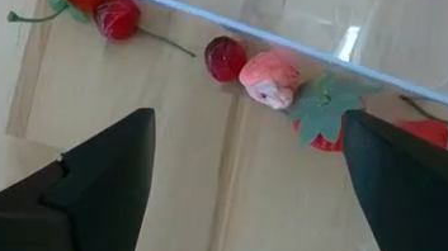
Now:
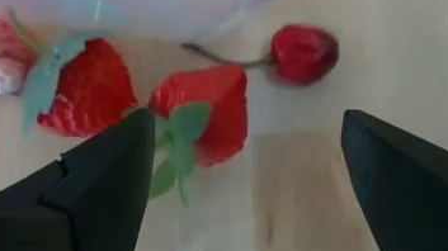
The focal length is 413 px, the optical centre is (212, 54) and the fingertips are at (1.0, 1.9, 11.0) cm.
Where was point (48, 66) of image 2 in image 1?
[320, 103]
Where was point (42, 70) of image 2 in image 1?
[314, 104]
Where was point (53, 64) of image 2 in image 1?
[327, 103]
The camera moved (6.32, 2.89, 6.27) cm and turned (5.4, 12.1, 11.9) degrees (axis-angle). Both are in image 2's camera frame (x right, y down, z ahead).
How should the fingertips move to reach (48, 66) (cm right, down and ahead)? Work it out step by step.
In image 1: (320, 103)
Lens distortion: small
Corrected for the turn = (320, 103) rotated by (-5.4, -12.1, -11.9) degrees = (243, 126)
Disparity in x = 243 - 48 = 195 px
Pixels from centre = 243 - 212 = 31 px
Depth = (focal length * move right - pixels from centre * move ahead) / disparity = (413 * 6.32 - 31 * 6.27) / 195 = (2610.16 - 194.37) / 195 = 2415.79 / 195 = 12.4 cm
Right of the camera = (x - centre x) * depth / focal length = (48 - 212) * 12.4 / 413 = -4.9 cm
Down from the camera = (y - centre y) * depth / focal length = (66 - 54) * 12.4 / 413 = 0.4 cm
From the fingertips = (right, down, depth) - fingertips = (-4.9, 0.4, 12.4) - (1.0, 1.9, 11.0) = (-5.9, -1.5, 1.4) cm
Between the fingers? no
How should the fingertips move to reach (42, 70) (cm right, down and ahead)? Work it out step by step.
In image 1: (314, 104)
Lens distortion: small
Corrected for the turn = (314, 104) rotated by (-5.4, -12.1, -11.9) degrees = (238, 129)
Disparity in x = 238 - 42 = 196 px
Pixels from centre = 238 - 212 = 26 px
Depth = (focal length * move right - pixels from centre * move ahead) / disparity = (413 * 6.32 - 26 * 6.27) / 196 = (2610.16 - 163.02) / 196 = 2447.14 / 196 = 12.5 cm
Right of the camera = (x - centre x) * depth / focal length = (42 - 212) * 12.5 / 413 = -5.1 cm
Down from the camera = (y - centre y) * depth / focal length = (70 - 54) * 12.5 / 413 = 0.5 cm
From the fingertips = (right, down, depth) - fingertips = (-5.1, 0.5, 12.5) - (1.0, 1.9, 11.0) = (-6.1, -1.4, 1.5) cm
Between the fingers? no
